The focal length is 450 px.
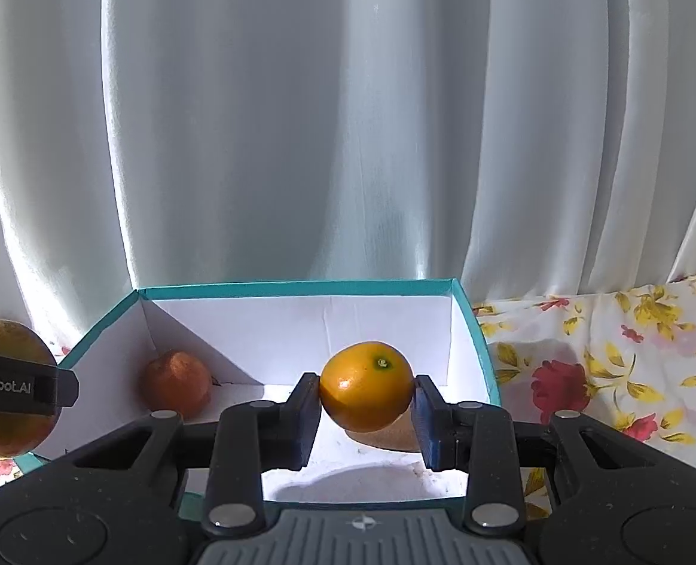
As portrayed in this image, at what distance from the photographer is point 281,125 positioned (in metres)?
0.384

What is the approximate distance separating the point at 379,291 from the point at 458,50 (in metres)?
0.229

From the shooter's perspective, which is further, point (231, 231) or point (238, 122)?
point (231, 231)

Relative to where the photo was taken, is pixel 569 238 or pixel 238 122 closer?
pixel 238 122

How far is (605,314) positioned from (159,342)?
0.479 meters

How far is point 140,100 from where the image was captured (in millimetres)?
334

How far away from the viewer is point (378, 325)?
1.208 ft

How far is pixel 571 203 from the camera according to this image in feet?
1.398

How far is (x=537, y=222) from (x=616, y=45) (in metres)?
0.211

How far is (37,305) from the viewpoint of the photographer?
436mm

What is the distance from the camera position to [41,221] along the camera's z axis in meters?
0.378

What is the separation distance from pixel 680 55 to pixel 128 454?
1.881 feet

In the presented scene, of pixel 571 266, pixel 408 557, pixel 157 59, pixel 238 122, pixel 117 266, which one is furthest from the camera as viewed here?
pixel 571 266

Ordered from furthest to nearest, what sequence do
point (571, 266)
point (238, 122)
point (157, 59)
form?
point (571, 266) > point (238, 122) > point (157, 59)

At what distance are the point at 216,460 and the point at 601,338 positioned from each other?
0.449 m

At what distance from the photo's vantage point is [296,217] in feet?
1.415

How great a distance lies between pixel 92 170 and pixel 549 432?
17.12 inches

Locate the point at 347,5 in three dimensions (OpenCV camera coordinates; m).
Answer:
(-0.003, -0.241, 0.336)

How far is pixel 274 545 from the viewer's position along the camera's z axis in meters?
0.051

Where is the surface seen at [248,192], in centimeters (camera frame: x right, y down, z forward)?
(-9.4, -8.5, 41.0)

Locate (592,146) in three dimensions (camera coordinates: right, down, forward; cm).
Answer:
(24.8, -13.9, 39.0)

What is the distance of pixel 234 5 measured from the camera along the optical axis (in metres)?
0.323

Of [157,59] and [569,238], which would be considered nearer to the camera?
[157,59]
